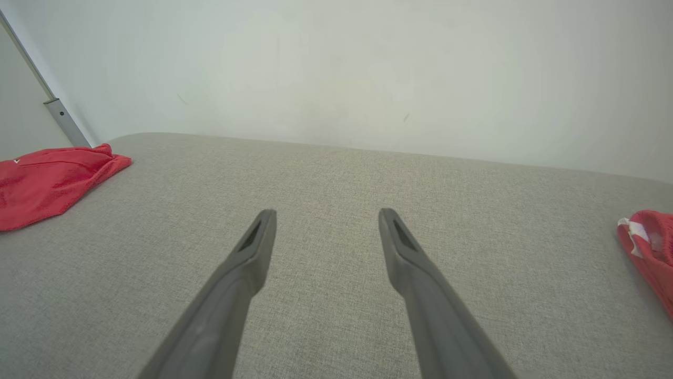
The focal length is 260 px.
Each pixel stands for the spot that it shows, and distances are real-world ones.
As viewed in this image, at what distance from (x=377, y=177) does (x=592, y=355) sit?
240 millimetres

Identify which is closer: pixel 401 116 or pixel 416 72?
pixel 416 72

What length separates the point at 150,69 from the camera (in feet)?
2.031

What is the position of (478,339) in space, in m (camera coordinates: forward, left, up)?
(0.057, -0.032, -0.034)

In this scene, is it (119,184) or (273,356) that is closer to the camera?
(273,356)

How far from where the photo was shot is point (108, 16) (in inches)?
22.37

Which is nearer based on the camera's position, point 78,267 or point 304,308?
point 304,308

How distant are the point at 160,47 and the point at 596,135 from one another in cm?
88.6

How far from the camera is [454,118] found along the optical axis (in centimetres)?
47.6

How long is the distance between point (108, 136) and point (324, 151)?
2.779 feet

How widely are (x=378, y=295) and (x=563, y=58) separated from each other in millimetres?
452

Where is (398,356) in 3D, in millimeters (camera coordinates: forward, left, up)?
(169, -41, -112)

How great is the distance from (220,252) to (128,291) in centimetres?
8.1

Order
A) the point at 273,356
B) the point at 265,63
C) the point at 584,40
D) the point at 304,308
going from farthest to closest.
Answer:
the point at 265,63 → the point at 584,40 → the point at 304,308 → the point at 273,356

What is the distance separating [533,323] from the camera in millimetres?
179

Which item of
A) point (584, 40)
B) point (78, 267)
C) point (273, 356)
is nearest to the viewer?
point (273, 356)

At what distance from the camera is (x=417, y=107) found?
485 mm

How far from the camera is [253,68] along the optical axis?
21.18 inches

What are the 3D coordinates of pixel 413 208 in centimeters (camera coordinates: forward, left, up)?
(27.5, -8.2, -2.2)

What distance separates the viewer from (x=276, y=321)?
0.191 metres

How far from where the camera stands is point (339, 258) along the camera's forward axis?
228 millimetres

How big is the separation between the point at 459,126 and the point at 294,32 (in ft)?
1.154

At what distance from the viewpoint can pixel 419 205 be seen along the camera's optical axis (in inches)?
10.98
